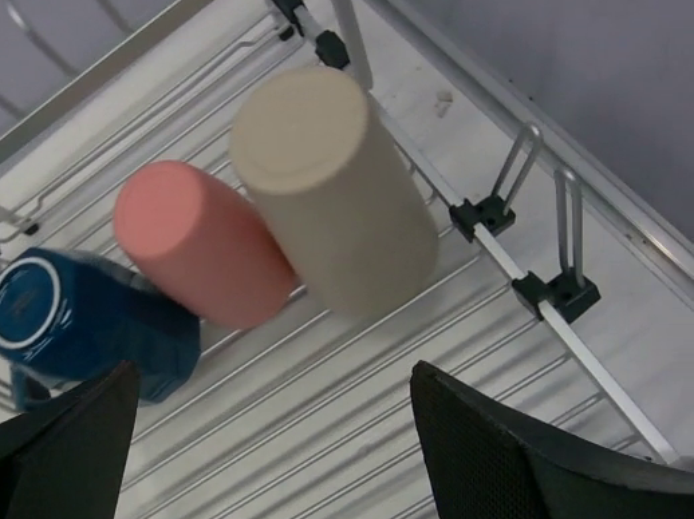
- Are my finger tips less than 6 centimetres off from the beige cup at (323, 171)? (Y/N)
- N
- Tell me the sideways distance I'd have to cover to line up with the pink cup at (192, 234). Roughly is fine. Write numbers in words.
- left by four centimetres
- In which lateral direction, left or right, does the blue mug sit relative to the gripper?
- left
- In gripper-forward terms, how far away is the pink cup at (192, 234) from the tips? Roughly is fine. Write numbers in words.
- ten centimetres
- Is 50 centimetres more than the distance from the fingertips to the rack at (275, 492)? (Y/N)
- Y
